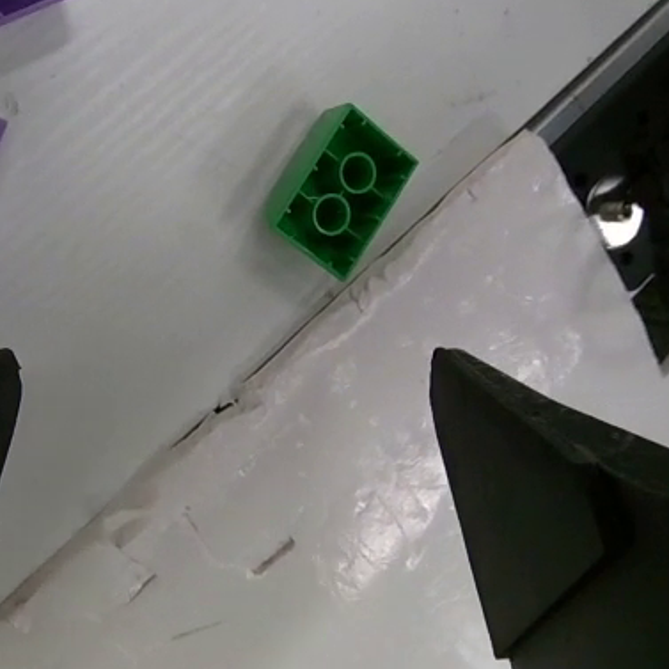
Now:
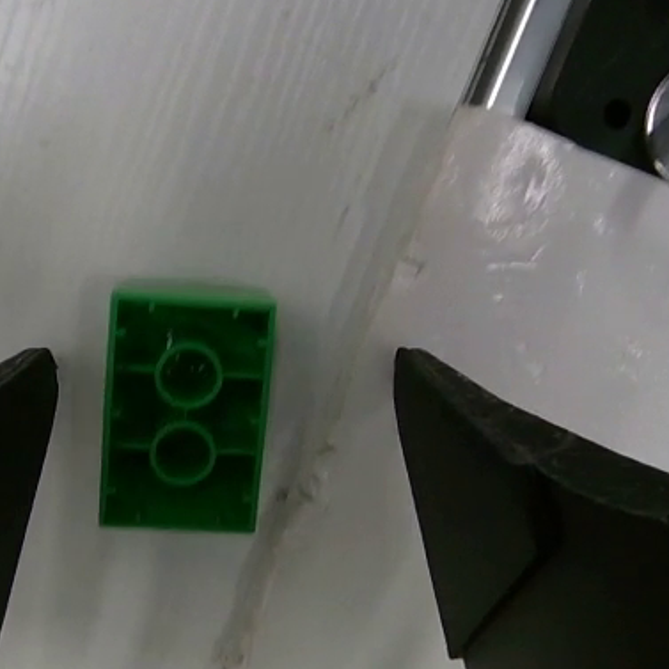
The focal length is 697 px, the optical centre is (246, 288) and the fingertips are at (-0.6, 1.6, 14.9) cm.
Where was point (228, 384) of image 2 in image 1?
[371, 190]
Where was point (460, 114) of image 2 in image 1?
[524, 133]
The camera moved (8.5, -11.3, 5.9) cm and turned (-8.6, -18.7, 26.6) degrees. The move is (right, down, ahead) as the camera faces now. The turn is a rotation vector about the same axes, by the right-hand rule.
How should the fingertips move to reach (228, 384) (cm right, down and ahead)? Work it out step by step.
Match in image 1: (371, 190)
Lens distortion: small
Without the rotation = (371, 190) rotated by (8.6, 18.7, -26.6) degrees = (536, -45)
Parallax in y = -45 - 384 = -429 px
Pixels from centre = -45 - 288 = -333 px
Depth = (focal length · move down - pixels from centre · move ahead) / parallax = (697 · (-11.3) - (-333) · 5.9) / (-429) = (-7876.1 - (-1964.7)) / (-429) = -5911.4 / (-429) = 13.8 cm
Right of the camera = (x - centre x) · depth / focal length = (228 - 246) · 13.8 / 697 = -0.4 cm
Down from the camera = (y - centre y) · depth / focal length = (384 - 288) · 13.8 / 697 = 1.9 cm
From the fingertips = (right, down, depth) - fingertips = (-0.4, 1.9, 13.8) - (-0.6, 1.6, 14.9) = (0.2, 0.3, -1.1) cm
If I closed now, would that point be between the fingertips? yes
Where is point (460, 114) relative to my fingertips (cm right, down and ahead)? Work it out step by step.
Match in image 1: (524, 133)
Lens distortion: small
Without the rotation = (524, 133) rotated by (8.6, 18.7, -26.6) degrees = (696, -224)
Parallax in y = -224 - 114 = -338 px
Pixels from centre = -224 - 288 = -512 px
Depth = (focal length · move down - pixels from centre · move ahead) / parallax = (697 · (-11.3) - (-512) · 5.9) / (-338) = (-7876.1 - (-3020.8)) / (-338) = -4855.3 / (-338) = 14.4 cm
Right of the camera = (x - centre x) · depth / focal length = (460 - 246) · 14.4 / 697 = 4.4 cm
Down from the camera = (y - centre y) · depth / focal length = (114 - 288) · 14.4 / 697 = -3.6 cm
From the fingertips = (right, down, depth) - fingertips = (4.4, -3.6, 14.4) - (-0.6, 1.6, 14.9) = (5.0, -5.2, -0.5) cm
If I closed now, would that point be between the fingertips? no
